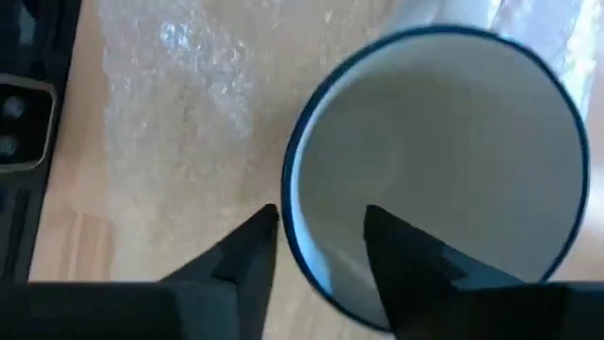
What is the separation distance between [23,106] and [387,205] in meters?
0.180

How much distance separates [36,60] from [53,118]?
0.086ft

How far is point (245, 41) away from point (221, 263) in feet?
0.376

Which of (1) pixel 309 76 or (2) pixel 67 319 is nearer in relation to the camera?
(2) pixel 67 319

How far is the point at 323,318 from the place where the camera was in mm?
177

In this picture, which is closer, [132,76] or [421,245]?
[421,245]

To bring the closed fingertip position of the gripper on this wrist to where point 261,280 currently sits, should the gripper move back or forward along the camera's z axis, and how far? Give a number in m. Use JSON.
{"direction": "back", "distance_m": 0.031}

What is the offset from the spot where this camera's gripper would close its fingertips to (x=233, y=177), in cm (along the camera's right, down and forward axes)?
(-4.6, -1.6, 4.9)

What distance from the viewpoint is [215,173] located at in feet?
0.514

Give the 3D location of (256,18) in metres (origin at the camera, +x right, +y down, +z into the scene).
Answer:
(-0.022, -0.072, 0.143)

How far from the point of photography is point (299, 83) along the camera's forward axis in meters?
0.150

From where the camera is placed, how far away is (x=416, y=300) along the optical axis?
2.76 inches

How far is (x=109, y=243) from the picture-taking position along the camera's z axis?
16.1cm

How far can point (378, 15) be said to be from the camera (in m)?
0.146

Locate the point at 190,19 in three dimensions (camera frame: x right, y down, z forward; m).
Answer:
(-0.052, -0.071, 0.141)

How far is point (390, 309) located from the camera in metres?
0.085

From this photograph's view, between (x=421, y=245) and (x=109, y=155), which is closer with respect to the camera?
(x=421, y=245)

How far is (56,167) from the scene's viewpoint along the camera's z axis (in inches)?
5.93

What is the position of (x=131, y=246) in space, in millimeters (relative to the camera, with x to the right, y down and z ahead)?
(-91, 40, 162)

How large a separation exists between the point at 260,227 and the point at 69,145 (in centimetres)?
12.4

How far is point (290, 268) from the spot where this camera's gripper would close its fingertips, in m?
0.073

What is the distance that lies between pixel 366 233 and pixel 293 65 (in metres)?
0.089

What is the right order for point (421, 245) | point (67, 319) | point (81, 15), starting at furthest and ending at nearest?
point (81, 15) > point (421, 245) > point (67, 319)

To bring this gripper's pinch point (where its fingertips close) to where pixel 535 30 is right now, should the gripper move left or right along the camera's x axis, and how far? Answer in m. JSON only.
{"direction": "right", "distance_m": 0.106}

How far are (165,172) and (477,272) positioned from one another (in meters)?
0.142

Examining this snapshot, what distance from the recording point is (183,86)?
0.147 m

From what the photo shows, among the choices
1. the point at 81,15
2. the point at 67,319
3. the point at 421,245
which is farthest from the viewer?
the point at 81,15
